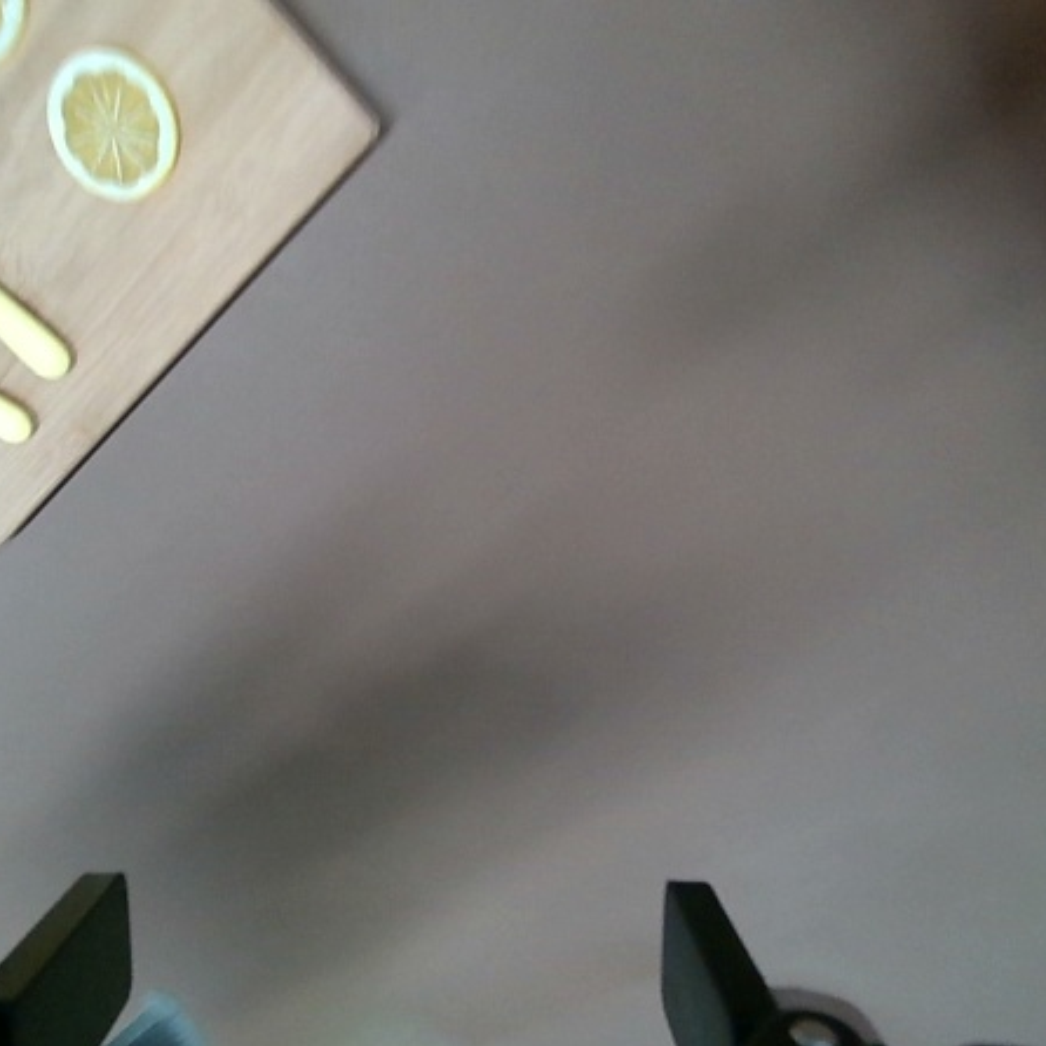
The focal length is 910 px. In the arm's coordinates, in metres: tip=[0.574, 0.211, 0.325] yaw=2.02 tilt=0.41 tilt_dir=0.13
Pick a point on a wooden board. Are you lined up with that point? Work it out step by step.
Wooden board: at (132, 280)
Where the gripper would land: (524, 366)
Offset right in the picture: about -0.192 m
Offset up in the picture: about 0.040 m
Picture right, in the arm's axes = (cos(yaw), sin(yaw)) = (cos(2.02), sin(2.02)) = (-0.434, 0.901)
Picture up, in the arm's axes = (-sin(yaw), cos(yaw)) = (-0.901, -0.434)
Move = offset right * picture right + offset up * picture up = -0.192 * (-0.434, 0.901) + 0.040 * (-0.901, -0.434) = (0.047, -0.190) m
Goal = tip + move = (0.574, 0.211) + (0.047, -0.190) = (0.621, 0.021) m
Distance to move = sqrt(0.047^2 + (-0.190)^2) = 0.196 m
Lined up (within 0.02 m)? 0.196 >= 0.02, so no
